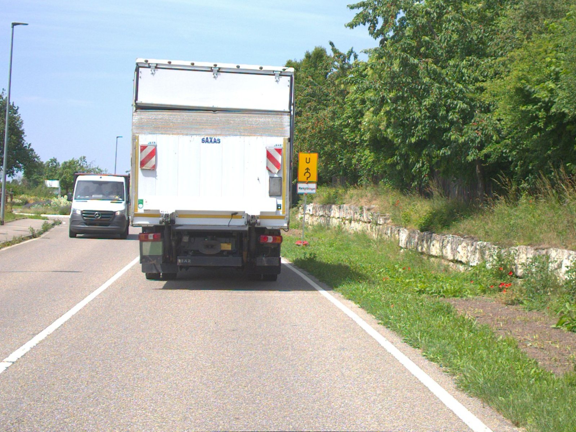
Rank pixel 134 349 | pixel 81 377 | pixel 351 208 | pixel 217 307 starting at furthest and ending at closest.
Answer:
pixel 351 208 → pixel 217 307 → pixel 134 349 → pixel 81 377

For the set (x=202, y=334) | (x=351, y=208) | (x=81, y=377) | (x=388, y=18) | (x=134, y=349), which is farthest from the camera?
(x=351, y=208)

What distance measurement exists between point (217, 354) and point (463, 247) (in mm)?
15047

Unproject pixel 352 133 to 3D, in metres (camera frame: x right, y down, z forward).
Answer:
(2.25, -2.85, 43.00)

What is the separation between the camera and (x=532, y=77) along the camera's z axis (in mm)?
23646

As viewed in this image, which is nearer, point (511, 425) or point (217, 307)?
point (511, 425)

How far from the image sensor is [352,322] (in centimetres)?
1526

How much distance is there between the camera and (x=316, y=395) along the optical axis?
31.3ft

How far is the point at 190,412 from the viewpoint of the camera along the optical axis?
8718 millimetres

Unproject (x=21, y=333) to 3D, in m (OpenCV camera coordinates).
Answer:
(-2.89, 1.27, 13.36)

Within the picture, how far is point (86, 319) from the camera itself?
49.9 feet

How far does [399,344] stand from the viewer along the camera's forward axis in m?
13.1

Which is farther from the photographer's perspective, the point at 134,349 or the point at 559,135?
the point at 559,135

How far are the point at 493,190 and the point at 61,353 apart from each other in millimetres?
19083

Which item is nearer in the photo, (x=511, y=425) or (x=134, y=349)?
(x=511, y=425)

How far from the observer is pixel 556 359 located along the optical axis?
41.5 feet

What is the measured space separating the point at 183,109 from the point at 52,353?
829cm

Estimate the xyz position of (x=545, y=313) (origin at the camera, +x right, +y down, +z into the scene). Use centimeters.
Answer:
(378, 141, 1810)

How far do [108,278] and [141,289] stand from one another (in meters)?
2.61

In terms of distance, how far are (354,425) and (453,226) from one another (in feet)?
69.2

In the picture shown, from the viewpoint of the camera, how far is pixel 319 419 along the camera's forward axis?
28.0 feet

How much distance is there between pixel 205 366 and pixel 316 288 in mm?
10083

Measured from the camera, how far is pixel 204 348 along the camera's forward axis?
12.4 m
